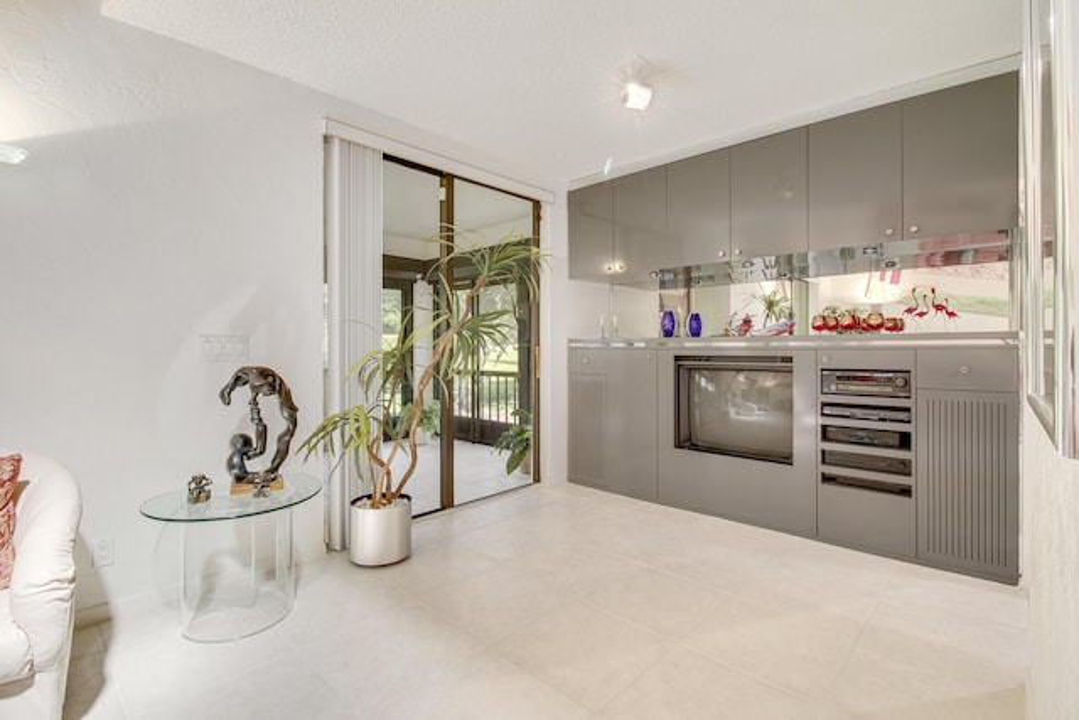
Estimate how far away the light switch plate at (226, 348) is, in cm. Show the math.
Opposite edges: (198, 348), (249, 348)
Real size ~ 25.0 cm
Apparent size = 249 - 198 = 51 px
Focal length ~ 510 px
Distance = focal length * real size / apparent size = 510 * 25.0 / 51 = 250.0 cm
